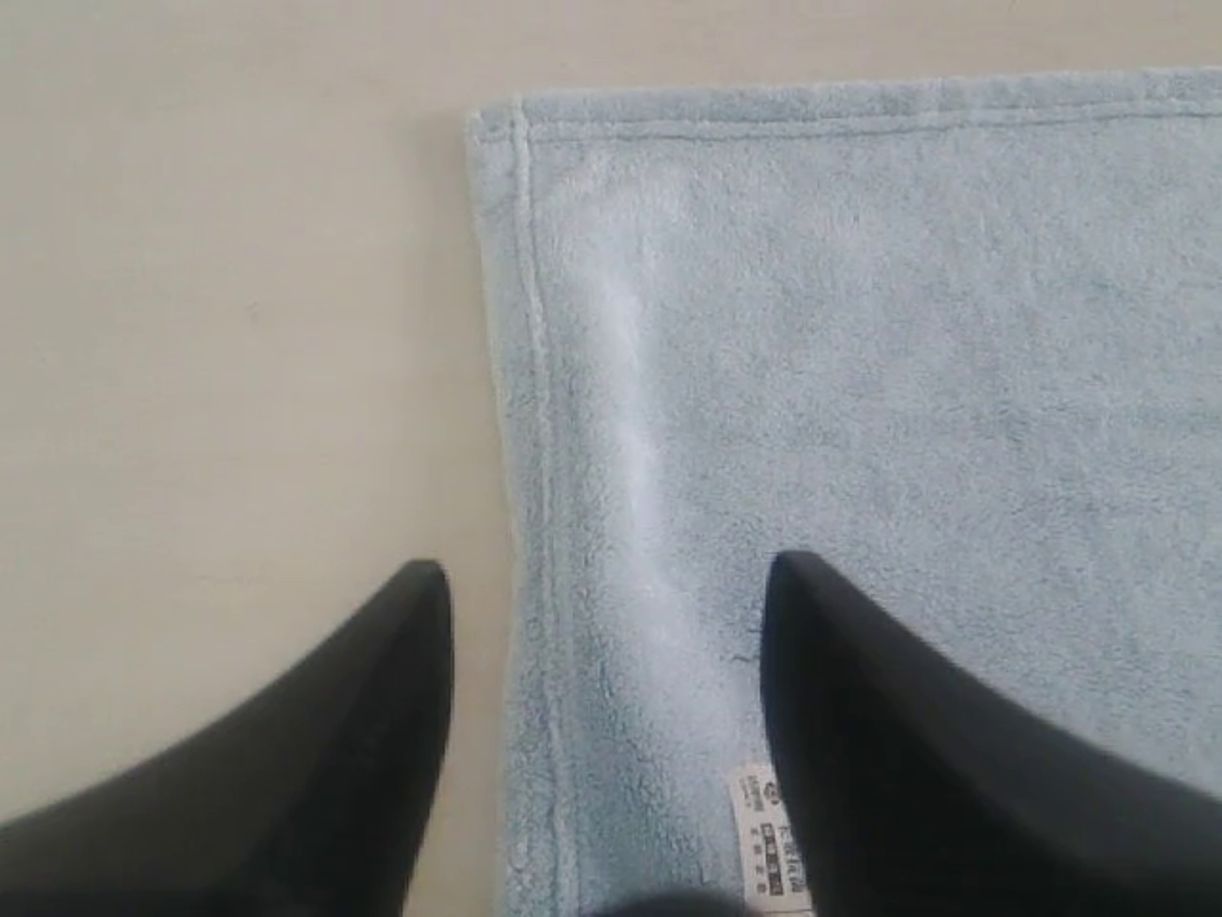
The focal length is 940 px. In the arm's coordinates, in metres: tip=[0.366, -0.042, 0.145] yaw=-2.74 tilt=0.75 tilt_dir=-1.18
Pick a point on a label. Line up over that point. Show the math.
Label: at (774, 874)
Where the gripper would land: (605, 747)
Offset right in the picture: about 0.044 m
Offset up in the picture: about -0.031 m
Picture right, in the arm's axes = (cos(yaw), sin(yaw)) = (cos(-2.74), sin(-2.74)) = (-0.920, -0.391)
Picture up, in the arm's axes = (-sin(yaw), cos(yaw)) = (0.391, -0.920)
Move = offset right * picture right + offset up * picture up = 0.044 * (-0.920, -0.391) + (-0.031) * (0.391, -0.920) = (-0.053, 0.011) m
New position = tip + move = (0.366, -0.042) + (-0.053, 0.011) = (0.313, -0.031) m
Length of the move = sqrt((-0.053)^2 + 0.011^2) = 0.054 m
Lined up already (within 0.02 m)? 0.054 >= 0.02, so no
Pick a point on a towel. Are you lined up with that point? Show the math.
Towel: at (892, 329)
Where the gripper would land: (605, 747)
Offset right in the picture: about 0.099 m
Offset up in the picture: about 0.138 m
Picture right, in the arm's axes = (cos(yaw), sin(yaw)) = (cos(-2.74), sin(-2.74)) = (-0.920, -0.391)
Picture up, in the arm's axes = (-sin(yaw), cos(yaw)) = (0.391, -0.920)
Move = offset right * picture right + offset up * picture up = 0.099 * (-0.920, -0.391) + 0.138 * (0.391, -0.920) = (-0.037, -0.166) m
New position = tip + move = (0.366, -0.042) + (-0.037, -0.166) = (0.329, -0.208) m
Length of the move = sqrt((-0.037)^2 + (-0.166)^2) = 0.170 m
Lined up (within 0.02 m)? 0.170 >= 0.02, so no
